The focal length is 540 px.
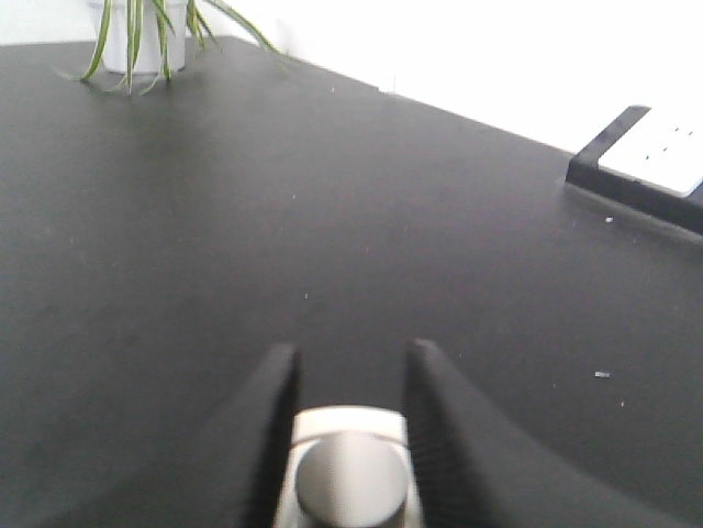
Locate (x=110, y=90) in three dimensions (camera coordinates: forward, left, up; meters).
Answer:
(0.839, 0.372, 0.239)

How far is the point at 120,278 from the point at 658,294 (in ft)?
1.171

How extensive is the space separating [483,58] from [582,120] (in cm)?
17.6

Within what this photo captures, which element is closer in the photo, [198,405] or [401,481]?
[401,481]

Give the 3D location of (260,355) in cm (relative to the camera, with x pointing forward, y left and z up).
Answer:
(29.3, 4.9, -6.0)

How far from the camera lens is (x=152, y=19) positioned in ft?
2.922

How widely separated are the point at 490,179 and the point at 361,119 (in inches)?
10.22

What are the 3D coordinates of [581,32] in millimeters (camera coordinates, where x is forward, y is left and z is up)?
(594, -250, 233)

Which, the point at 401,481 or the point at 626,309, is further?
the point at 626,309

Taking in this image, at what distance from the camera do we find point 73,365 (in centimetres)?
28.2

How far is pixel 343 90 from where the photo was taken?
0.910 metres

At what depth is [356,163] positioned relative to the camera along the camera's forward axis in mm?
583

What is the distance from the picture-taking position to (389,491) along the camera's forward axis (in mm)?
105

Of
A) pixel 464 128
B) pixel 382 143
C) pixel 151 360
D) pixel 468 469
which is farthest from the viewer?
pixel 464 128

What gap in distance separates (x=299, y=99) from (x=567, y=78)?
1.302 ft

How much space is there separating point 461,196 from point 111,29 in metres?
0.723

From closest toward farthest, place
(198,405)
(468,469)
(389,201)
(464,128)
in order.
1. (468,469)
2. (198,405)
3. (389,201)
4. (464,128)

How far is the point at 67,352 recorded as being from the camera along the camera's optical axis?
11.47 inches

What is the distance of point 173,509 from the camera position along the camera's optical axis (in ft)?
0.209

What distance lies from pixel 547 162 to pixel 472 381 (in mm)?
390

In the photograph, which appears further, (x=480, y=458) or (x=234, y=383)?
(x=234, y=383)

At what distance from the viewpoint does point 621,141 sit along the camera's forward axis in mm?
513

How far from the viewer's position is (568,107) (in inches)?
24.73
